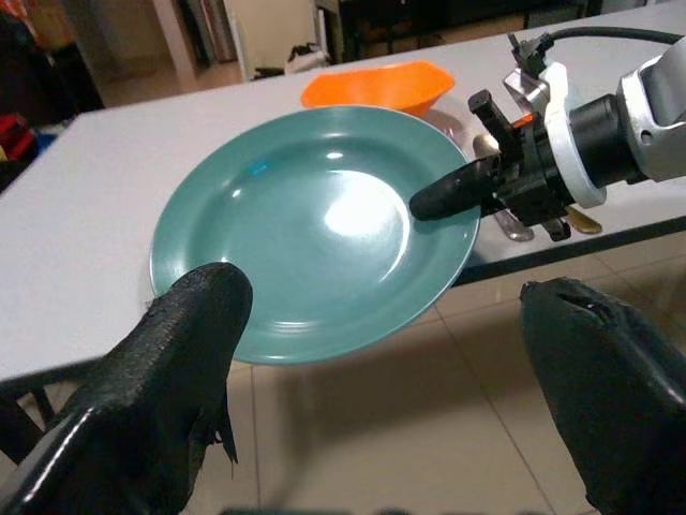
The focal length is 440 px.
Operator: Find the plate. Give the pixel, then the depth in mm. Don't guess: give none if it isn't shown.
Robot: (312,232), 315mm
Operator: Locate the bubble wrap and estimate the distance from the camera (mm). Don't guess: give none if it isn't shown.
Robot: none
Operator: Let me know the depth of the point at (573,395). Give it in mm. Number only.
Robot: 79
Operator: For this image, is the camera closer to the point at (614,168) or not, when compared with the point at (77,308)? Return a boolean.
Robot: True
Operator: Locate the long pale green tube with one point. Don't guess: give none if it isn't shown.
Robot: none
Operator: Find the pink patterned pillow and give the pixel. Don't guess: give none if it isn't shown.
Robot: none
